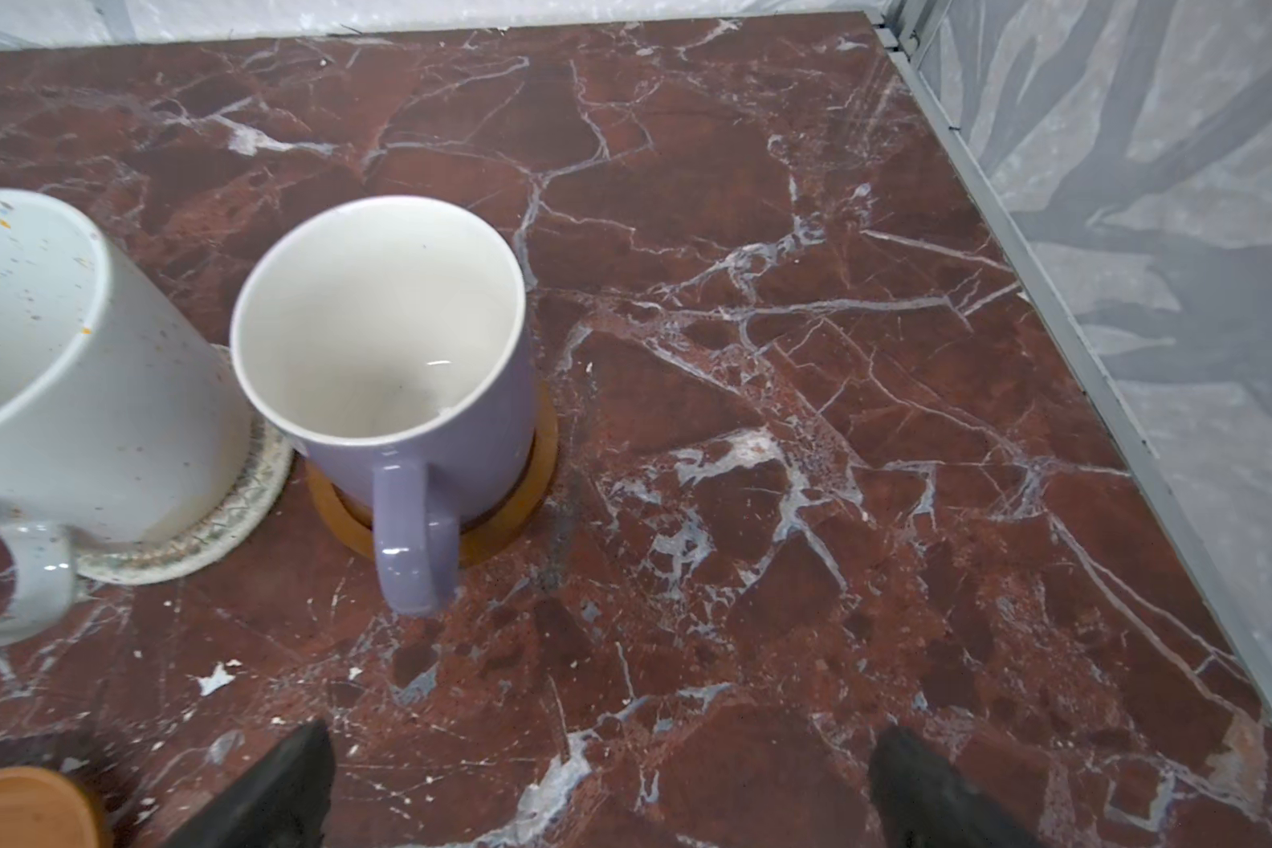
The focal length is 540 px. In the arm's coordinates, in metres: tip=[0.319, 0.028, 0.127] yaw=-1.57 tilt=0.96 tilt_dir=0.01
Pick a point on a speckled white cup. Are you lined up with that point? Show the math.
Speckled white cup: pixel (49, 414)
Where the gripper would land if lowered vertically: (589, 750)
Gap right in the picture ≈ -0.145 m
Gap up in the picture ≈ 0.075 m
Picture right, in the arm's axes = (cos(yaw), sin(yaw)) = (cos(-1.57), sin(-1.57)) = (0.001, -1.000)
Picture up, in the arm's axes = (-sin(yaw), cos(yaw)) = (1.000, 0.001)
Move = gap right * picture right + gap up * picture up = -0.145 * (0.001, -1.000) + 0.075 * (1.000, 0.001) = (0.075, 0.145) m
Target = tip + move = (0.319, 0.028) + (0.075, 0.145) = (0.394, 0.173) m
Distance to move = sqrt(0.075^2 + 0.145^2) = 0.163 m
Lined up (within 0.02 m)? 0.163 >= 0.02, so no
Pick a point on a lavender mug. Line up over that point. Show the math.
Lavender mug: pixel (376, 331)
Where the gripper would land if lowered vertically: (589, 750)
Gap right in the picture ≈ -0.079 m
Gap up in the picture ≈ 0.130 m
Picture right, in the arm's axes = (cos(yaw), sin(yaw)) = (cos(-1.57), sin(-1.57)) = (0.001, -1.000)
Picture up, in the arm's axes = (-sin(yaw), cos(yaw)) = (1.000, 0.001)
Move = gap right * picture right + gap up * picture up = -0.079 * (0.001, -1.000) + 0.130 * (1.000, 0.001) = (0.130, 0.079) m
Target = tip + move = (0.319, 0.028) + (0.130, 0.079) = (0.449, 0.107) m
Distance to move = sqrt(0.130^2 + 0.079^2) = 0.152 m
Lined up before moving (within 0.02 m)? 0.152 >= 0.02, so no
